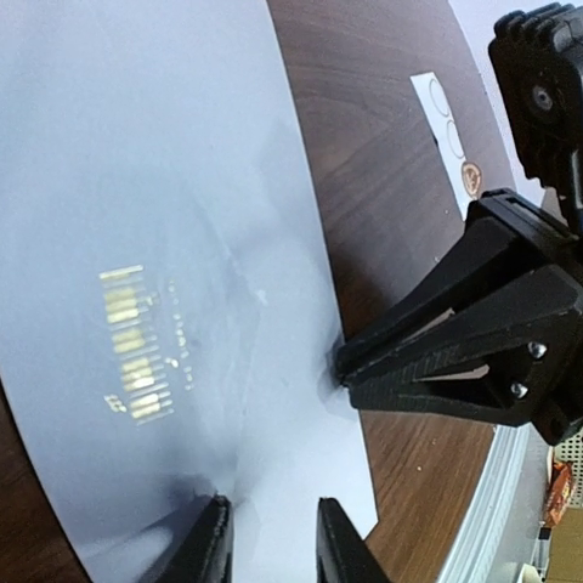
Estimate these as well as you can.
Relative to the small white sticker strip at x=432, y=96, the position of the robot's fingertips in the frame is lower.
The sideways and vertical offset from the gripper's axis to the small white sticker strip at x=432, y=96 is 0.123 meters right and 0.121 meters up.
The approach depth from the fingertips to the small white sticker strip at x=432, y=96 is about 0.257 meters.
